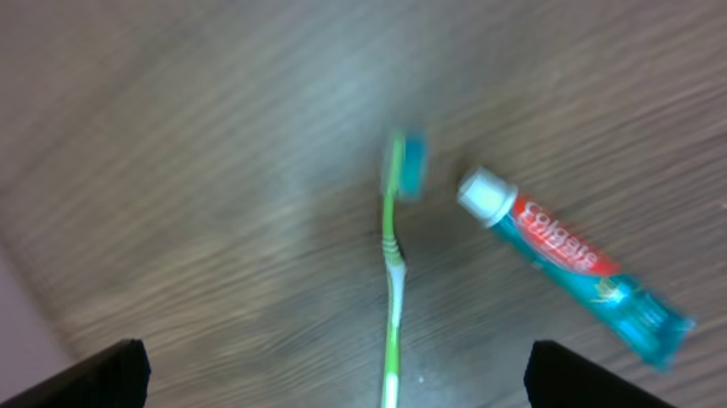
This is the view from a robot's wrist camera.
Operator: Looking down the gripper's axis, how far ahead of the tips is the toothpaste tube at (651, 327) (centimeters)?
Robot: approximately 9.7 centimeters
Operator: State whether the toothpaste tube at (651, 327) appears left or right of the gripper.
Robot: right
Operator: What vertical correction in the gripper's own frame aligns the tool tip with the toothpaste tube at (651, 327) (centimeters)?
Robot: 7.0 centimeters down
